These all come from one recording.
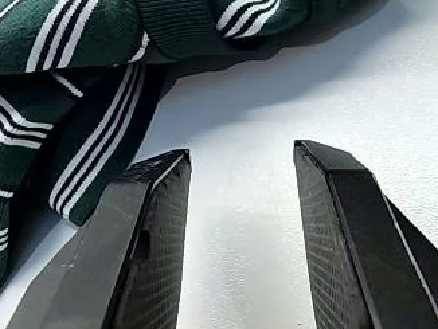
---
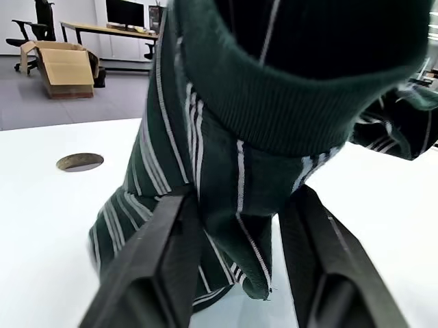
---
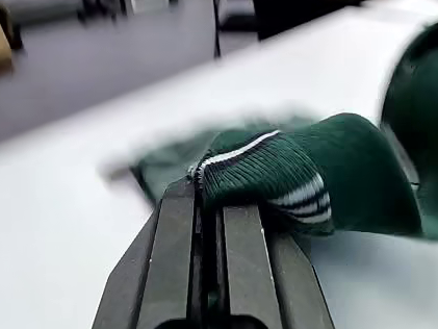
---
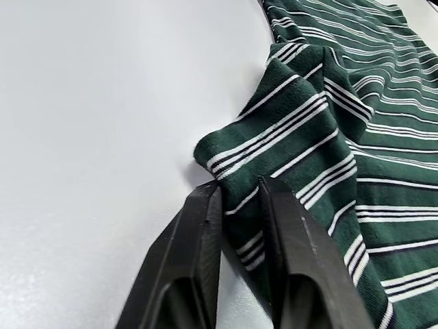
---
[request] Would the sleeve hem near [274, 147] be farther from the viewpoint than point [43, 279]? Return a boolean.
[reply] true
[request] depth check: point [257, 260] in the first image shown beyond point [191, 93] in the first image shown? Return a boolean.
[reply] false
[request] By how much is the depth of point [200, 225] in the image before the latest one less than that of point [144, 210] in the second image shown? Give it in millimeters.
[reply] 69 mm
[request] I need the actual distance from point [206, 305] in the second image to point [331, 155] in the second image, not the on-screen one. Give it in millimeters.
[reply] about 164 mm
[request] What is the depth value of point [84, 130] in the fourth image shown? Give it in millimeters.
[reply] about 92 mm
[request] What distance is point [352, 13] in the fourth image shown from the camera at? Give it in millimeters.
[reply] about 251 mm
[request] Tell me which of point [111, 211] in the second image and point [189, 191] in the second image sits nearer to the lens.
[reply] point [189, 191] in the second image
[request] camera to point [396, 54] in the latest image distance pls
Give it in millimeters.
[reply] about 235 mm
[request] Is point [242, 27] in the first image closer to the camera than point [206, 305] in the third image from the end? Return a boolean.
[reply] true
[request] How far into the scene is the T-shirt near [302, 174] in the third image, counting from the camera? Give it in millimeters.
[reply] about 75 mm
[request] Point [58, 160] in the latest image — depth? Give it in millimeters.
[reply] about 84 mm
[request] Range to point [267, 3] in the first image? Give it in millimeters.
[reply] about 133 mm
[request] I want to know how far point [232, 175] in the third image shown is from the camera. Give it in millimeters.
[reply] about 75 mm
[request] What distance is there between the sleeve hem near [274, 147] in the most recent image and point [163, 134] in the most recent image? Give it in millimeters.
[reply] about 57 mm
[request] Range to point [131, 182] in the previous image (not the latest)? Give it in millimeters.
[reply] about 357 mm
